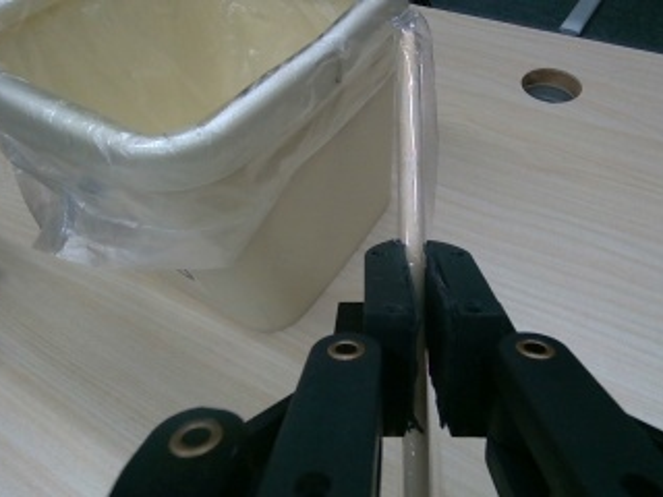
What's the camera depth reading for the tube located at column 413, row 125 in cm?
11.6 cm
The bin located at column 278, row 239 or point column 601, row 253: which one is farther away from the camera?
point column 601, row 253
When you look at this picture and think about how far things are from the camera, which would you say is nearer, point column 36, row 355 or point column 649, row 371?
point column 649, row 371
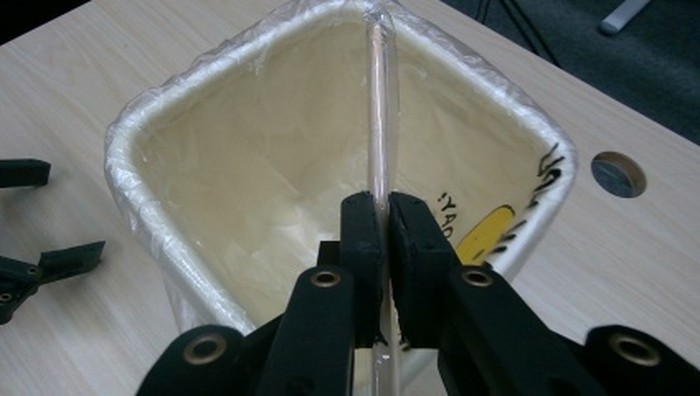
What's the camera depth reading for the lined bin located at column 156, row 223 in cm?
13.3 cm
Point column 628, row 174 or point column 360, row 233: which one is farther away from the camera?
point column 628, row 174
When you look at this picture and think about how far things are from the camera, which would you say is nearer, point column 136, row 129 or point column 408, row 253?
point column 408, row 253
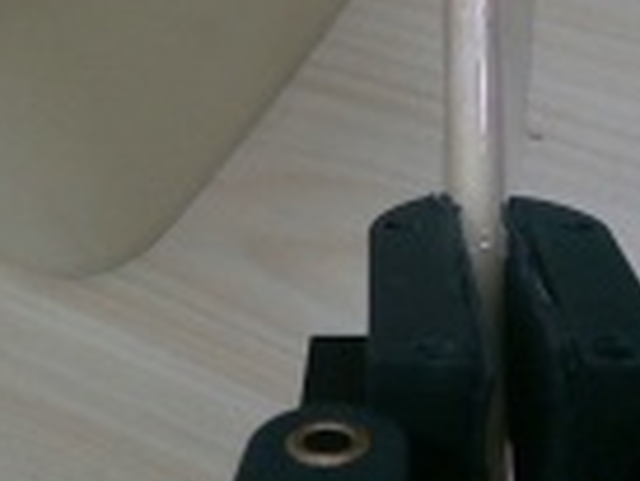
What's the camera depth reading for the pale wooden stick located at column 478, row 7 in cm?
11.1 cm
